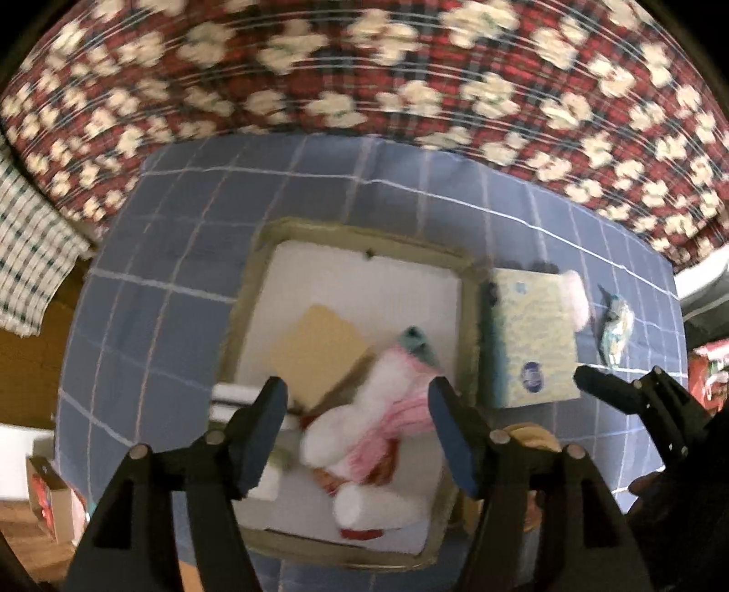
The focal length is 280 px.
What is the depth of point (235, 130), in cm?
34.4
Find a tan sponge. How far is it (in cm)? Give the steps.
Pixel: (315, 350)
Opposite edges: (296, 320), (338, 383)
Apparent size = √((338 - 296)² + (383 - 320)²) = 76 px
Physical size ≈ 5.4 cm
Depth = focal length × physical size / apparent size = 280 × 5.4 / 76 = 19.9 cm
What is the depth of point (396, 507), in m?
0.16
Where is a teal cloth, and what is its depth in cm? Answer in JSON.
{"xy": [417, 345], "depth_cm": 21.2}
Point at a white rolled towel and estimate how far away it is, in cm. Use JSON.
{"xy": [377, 506], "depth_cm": 15.6}
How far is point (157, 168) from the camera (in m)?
0.33
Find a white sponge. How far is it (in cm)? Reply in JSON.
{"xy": [232, 396], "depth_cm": 17.3}
